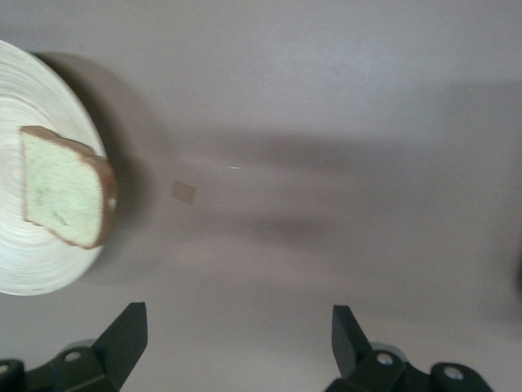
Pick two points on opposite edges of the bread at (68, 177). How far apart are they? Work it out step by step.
Actual span ≈ 12.6 cm
Opposite edges: (67, 140), (71, 244)
Apparent span = √((71 − 67)² + (244 − 140)²) = 104 px
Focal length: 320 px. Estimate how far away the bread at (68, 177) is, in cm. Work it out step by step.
Distance = focal length × actual span ÷ apparent span = 320 × 12.6 ÷ 104 = 38.8 cm
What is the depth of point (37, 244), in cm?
42.5
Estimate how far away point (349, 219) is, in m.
0.360
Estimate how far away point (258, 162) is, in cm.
36.0
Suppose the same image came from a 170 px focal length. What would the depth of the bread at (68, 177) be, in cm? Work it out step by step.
Distance = focal length × actual span ÷ apparent span = 170 × 12.6 ÷ 104 = 20.6 cm
